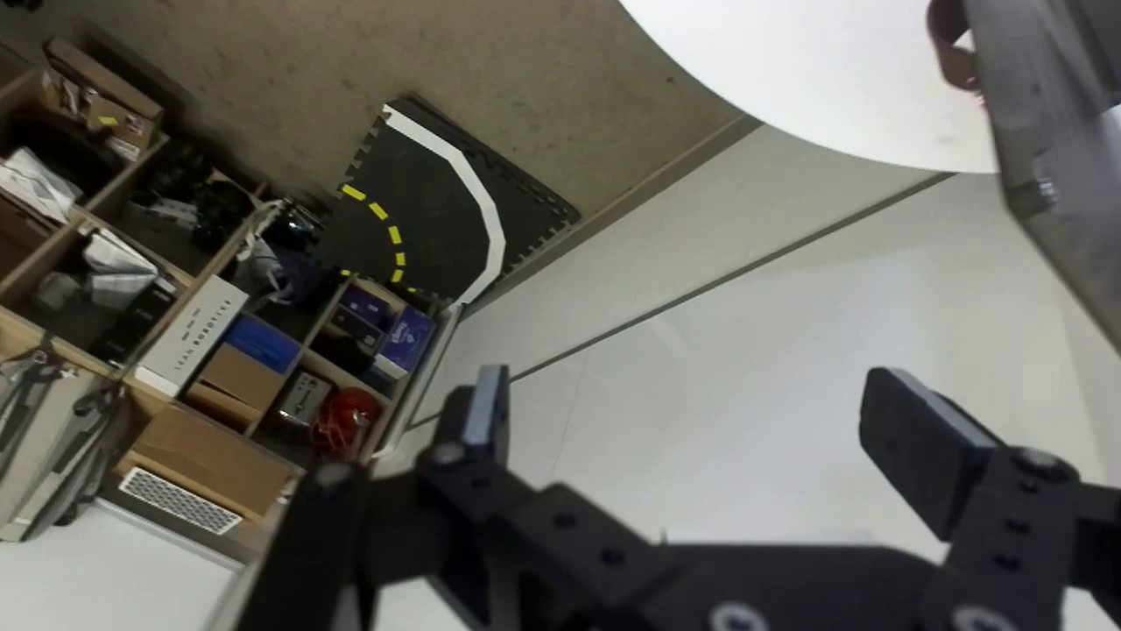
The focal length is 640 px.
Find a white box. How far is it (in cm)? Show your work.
Position in the image: (193, 336)
Edge pixels: (152, 386), (231, 285)
Apparent size = sqrt((231 - 152)^2 + (386 - 285)^2) = 128 px
Real size ≈ 42.8 cm
Depth = focal length * real size / apparent size = 640 * 42.8 / 128 = 214.0 cm
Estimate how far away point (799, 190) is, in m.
1.32
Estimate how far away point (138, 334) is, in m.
2.08
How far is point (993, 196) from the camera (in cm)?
92.3
